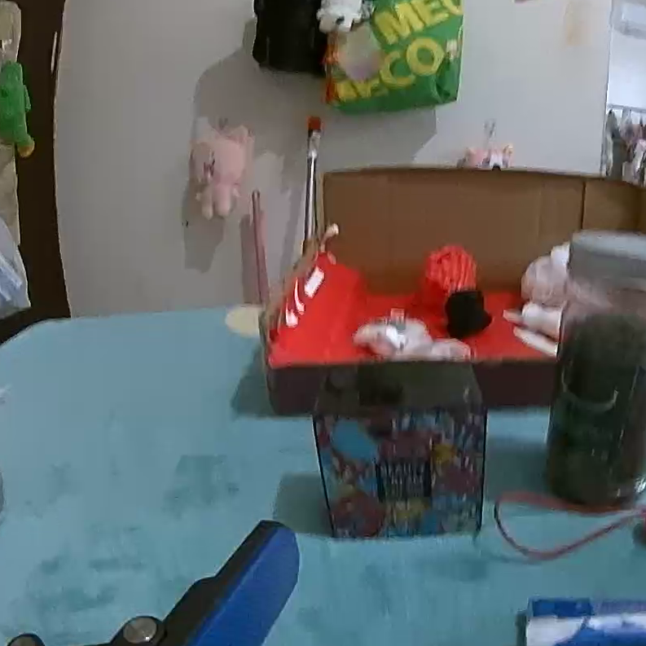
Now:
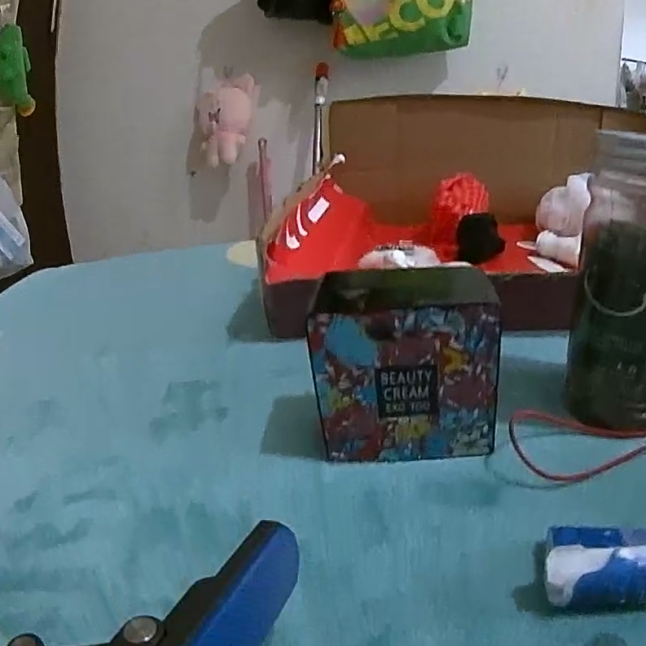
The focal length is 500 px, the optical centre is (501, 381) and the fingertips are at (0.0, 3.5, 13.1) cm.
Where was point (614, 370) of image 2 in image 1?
[589, 455]
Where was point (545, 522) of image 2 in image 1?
[526, 593]
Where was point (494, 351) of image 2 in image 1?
[480, 445]
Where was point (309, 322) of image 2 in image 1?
[317, 421]
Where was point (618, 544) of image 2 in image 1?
[588, 614]
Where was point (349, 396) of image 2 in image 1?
[353, 485]
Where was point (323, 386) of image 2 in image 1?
[330, 476]
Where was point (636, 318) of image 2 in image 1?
[607, 412]
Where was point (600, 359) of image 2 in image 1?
[576, 445]
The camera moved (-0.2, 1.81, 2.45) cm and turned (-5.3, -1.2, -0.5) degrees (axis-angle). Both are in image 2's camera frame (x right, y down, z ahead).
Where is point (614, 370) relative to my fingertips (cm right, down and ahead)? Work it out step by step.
Same point in image 1: (589, 455)
Lens distortion: small
Without the rotation = (589, 455) rotated by (5.3, 1.2, 0.5) degrees = (599, 409)
Parallax in y = 409 - 370 = 39 px
Pixels from centre = 409 - 381 = 28 px
Depth = (focal length * move down - pixels from centre * move ahead) / parallax = (500 * 1.81 - 28 * 2.45) / 39 = (905 - 68.6) / 39 = 836.4 / 39 = 21.4 cm
Right of the camera = (x - centre x) * depth / focal length = (614 - 501) * 21.4 / 500 = 4.8 cm
Down from the camera = (y - centre y) * depth / focal length = (370 - 381) * 21.4 / 500 = -0.5 cm
Offset = (right, down, depth) - fingertips = (4.8, -0.5, 21.4) - (0.0, 3.5, 13.1) = (4.8, -4.0, 8.3) cm
Between the fingers? no
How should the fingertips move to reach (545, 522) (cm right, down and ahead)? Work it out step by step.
Same point in image 1: (526, 593)
Lens distortion: too large to triangulate
Depth by eye: about 17.1 cm
Right of the camera: about 1.5 cm
Down from the camera: about 5.0 cm
Offset = (right, down, depth) - fingertips = (1.5, 5.0, 17.1) - (0.0, 3.5, 13.1) = (1.5, 1.5, 4.0) cm
Between the fingers? no
